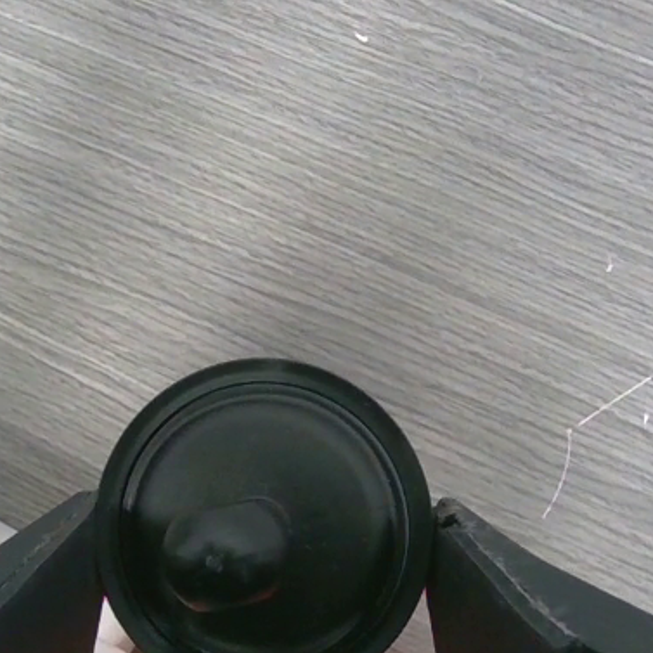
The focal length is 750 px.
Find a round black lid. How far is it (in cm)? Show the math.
Location: (262, 496)
Edges: (97, 530), (432, 530)
Apparent size = 432 - 97 = 335 px
Real size ≈ 5.9 cm
Distance from the camera = focal length · real size / apparent size = 750 · 5.9 / 335 = 13.2 cm
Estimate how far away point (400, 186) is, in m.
0.242
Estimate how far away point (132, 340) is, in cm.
24.8
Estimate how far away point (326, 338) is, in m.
0.243
